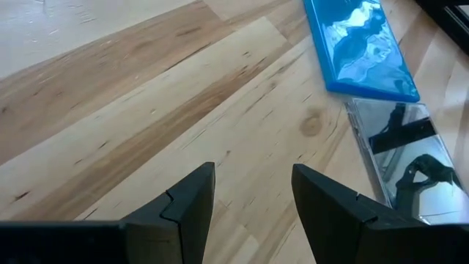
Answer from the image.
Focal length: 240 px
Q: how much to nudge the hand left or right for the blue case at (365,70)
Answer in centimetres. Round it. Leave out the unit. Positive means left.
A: -13
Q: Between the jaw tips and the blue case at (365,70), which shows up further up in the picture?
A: the blue case at (365,70)
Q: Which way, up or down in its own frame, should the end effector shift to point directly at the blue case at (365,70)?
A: up
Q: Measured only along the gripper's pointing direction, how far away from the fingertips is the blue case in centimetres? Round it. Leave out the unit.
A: 18
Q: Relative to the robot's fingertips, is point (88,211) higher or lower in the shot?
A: lower
